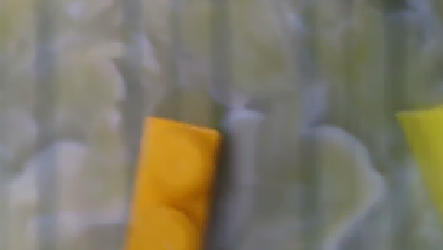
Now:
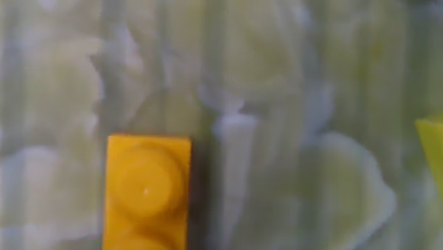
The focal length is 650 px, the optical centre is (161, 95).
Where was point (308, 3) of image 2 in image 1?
[300, 11]
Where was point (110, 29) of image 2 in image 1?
[130, 35]
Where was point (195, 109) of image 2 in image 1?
[205, 104]
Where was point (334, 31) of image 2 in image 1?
[324, 35]
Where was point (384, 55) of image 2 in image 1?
[368, 56]
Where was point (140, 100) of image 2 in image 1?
[157, 97]
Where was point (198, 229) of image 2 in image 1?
[210, 211]
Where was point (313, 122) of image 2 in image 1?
[309, 114]
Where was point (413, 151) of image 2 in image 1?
[397, 139]
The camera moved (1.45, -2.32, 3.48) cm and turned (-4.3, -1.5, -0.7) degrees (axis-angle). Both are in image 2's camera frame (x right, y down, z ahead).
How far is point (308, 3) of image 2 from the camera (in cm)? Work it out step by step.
In image 1: (300, 11)
Lens distortion: small
Corrected for the turn = (300, 11) rotated by (4.3, 1.5, 0.7) degrees = (321, -38)
Parallax in y = -38 − 3 = -41 px
Pixels from centre = -38 − 95 = -133 px
Depth = (focal length × move down − pixels from centre × move ahead) / parallax = (650 × (-2.32) − (-133) × 3.48) / (-41) = (-1508 − (-462.84)) / (-41) = -1045.16 / (-41) = 25.5 cm
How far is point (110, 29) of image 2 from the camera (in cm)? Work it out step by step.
In image 1: (130, 35)
Lens distortion: small
Corrected for the turn = (130, 35) rotated by (4.3, 1.5, 0.7) degrees = (148, -15)
Parallax in y = -15 − 29 = -44 px
Pixels from centre = -15 − 95 = -110 px
Depth = (focal length × move down − pixels from centre × move ahead) / parallax = (650 × (-2.32) − (-110) × 3.48) / (-44) = (-1508 − (-382.8)) / (-44) = -1125.2 / (-44) = 25.6 cm
